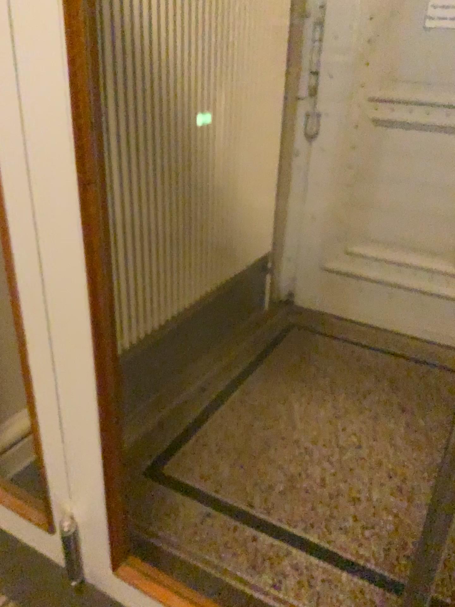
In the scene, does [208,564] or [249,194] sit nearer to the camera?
[208,564]

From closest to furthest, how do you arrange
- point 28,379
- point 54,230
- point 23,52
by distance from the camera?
point 23,52 < point 54,230 < point 28,379

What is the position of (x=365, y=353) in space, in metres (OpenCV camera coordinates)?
(0.75, 0.31, 2.80)

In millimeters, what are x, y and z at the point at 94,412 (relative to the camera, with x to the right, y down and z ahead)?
(-234, 206, 913)

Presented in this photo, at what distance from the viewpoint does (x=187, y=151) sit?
2.00 meters

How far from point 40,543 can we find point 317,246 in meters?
2.28

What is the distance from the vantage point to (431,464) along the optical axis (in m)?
2.04

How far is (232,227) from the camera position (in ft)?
8.28

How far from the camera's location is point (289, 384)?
2500 mm

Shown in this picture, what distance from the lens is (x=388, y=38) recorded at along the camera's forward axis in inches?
101

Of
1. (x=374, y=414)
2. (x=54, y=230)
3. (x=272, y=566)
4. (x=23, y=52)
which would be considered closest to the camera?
(x=23, y=52)

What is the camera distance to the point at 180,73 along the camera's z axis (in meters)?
1.84

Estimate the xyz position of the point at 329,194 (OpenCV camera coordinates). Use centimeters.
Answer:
(59, -59, 297)

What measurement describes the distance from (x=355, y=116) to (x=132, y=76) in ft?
5.02

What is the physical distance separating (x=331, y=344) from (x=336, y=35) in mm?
1621

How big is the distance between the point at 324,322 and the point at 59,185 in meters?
2.45

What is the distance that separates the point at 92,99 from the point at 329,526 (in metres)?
1.56

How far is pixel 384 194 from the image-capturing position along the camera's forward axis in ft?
9.26

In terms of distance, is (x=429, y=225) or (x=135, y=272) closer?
(x=135, y=272)

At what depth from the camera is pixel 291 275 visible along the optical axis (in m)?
3.20

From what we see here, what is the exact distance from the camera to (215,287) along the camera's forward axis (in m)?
2.56

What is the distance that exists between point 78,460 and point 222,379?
1.51 metres

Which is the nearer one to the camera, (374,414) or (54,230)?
(54,230)
